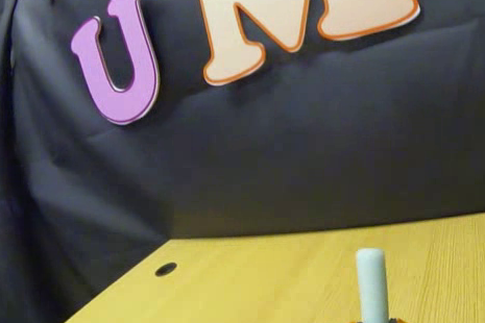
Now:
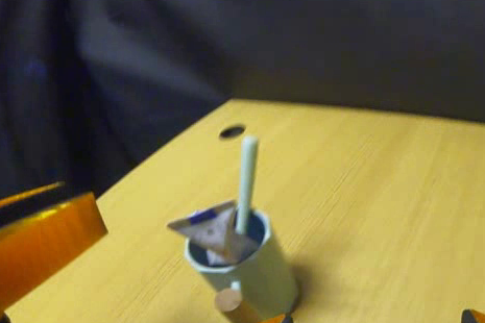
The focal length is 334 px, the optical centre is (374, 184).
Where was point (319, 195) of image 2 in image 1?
[223, 322]
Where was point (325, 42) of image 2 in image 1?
[221, 171]
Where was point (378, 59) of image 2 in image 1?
[269, 180]
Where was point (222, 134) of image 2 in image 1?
[158, 272]
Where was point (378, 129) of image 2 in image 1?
[288, 250]
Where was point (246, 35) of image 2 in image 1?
[155, 174]
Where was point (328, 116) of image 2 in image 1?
[247, 244]
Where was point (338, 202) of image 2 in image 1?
out of view
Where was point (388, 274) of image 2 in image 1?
out of view
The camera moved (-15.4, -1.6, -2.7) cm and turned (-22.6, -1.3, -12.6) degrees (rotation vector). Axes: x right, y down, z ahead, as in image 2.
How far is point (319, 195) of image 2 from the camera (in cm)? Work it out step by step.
In image 1: (223, 322)
Lens distortion: too large to triangulate
Depth ≈ 48.9 cm
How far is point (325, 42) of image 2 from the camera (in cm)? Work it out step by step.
In image 1: (221, 171)
Lens distortion: too large to triangulate
Depth ≈ 56.0 cm
